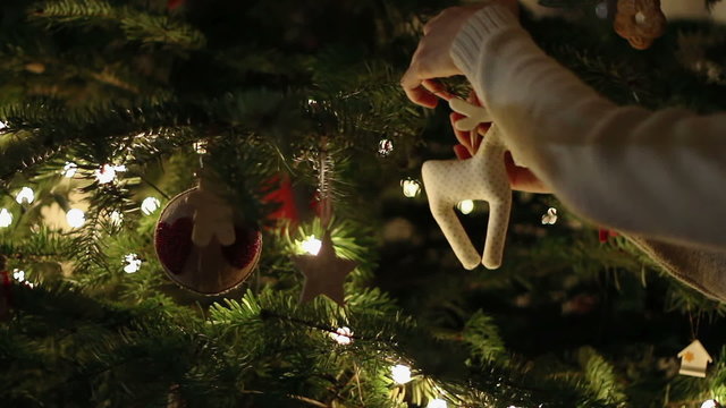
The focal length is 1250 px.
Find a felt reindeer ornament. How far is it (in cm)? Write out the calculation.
Position in the image: (471, 188)
Endpoints: (466, 102), (473, 268)
Size in pixels = sqrt((473 - 466)^2 + (268 - 102)^2) = 166 px
True size ≈ 13.5 cm
Distance from the camera = focal length * true size / size in pixels = 1250 * 13.5 / 166 = 101.7 cm
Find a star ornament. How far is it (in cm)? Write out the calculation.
Position in the image: (323, 272)
Endpoints: (323, 294), (326, 234)
Size in pixels = sqrt((326 - 323)^2 + (294 - 234)^2) = 60 px
True size ≈ 5.7 cm
Distance from the camera = focal length * true size / size in pixels = 1250 * 5.7 / 60 = 118.8 cm
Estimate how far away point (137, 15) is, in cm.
137.2
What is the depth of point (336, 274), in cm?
119.4
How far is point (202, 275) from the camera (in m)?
1.114
